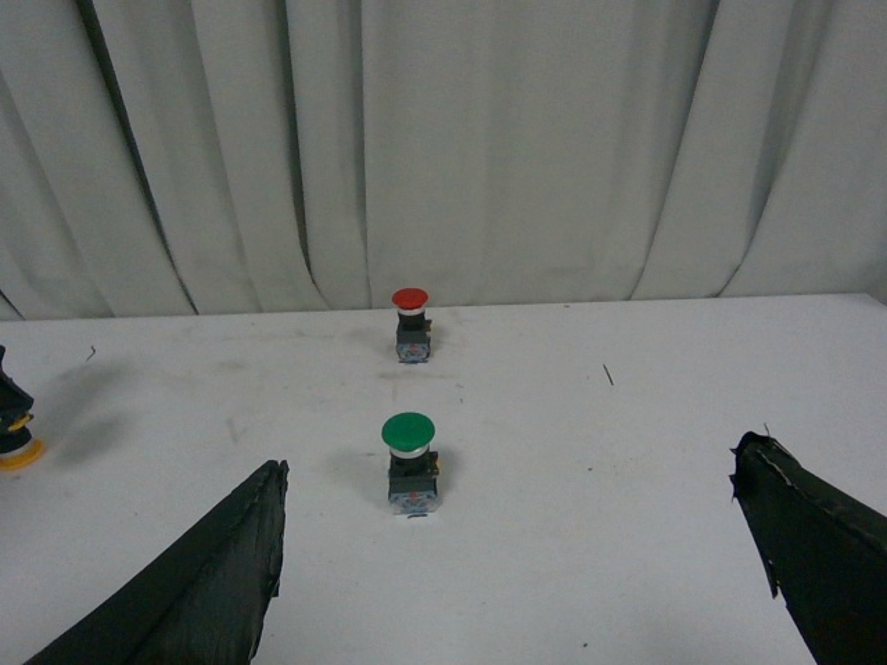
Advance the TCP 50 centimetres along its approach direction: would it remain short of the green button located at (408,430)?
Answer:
No
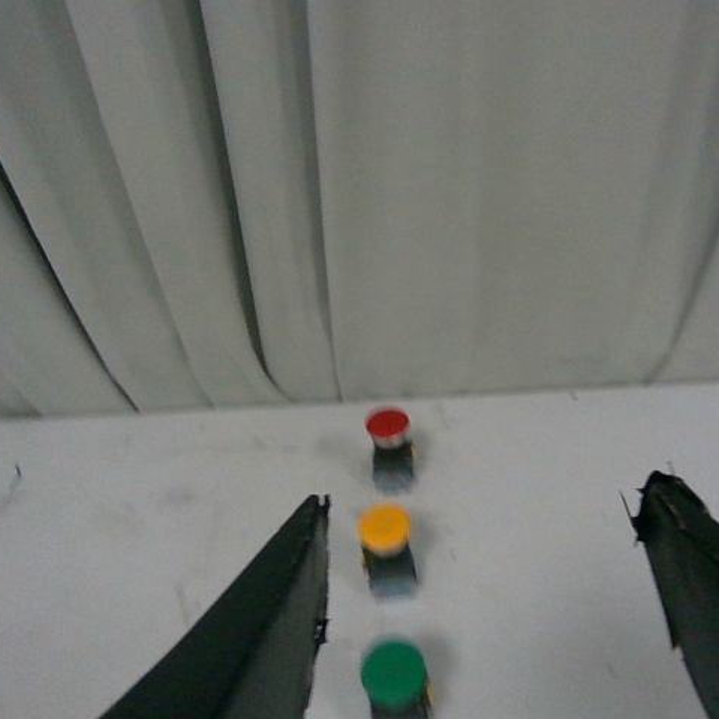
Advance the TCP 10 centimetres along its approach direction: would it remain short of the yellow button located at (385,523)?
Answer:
Yes
